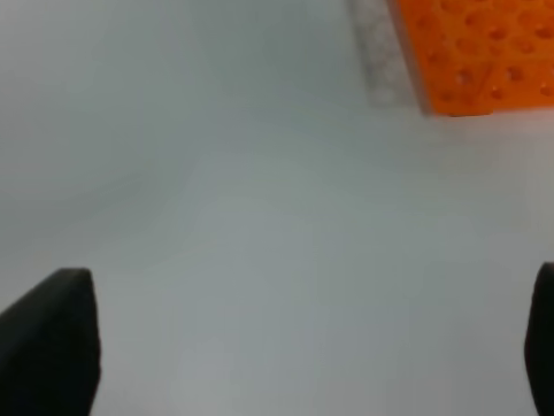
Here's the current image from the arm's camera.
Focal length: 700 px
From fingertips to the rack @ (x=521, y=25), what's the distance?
37.9 centimetres.
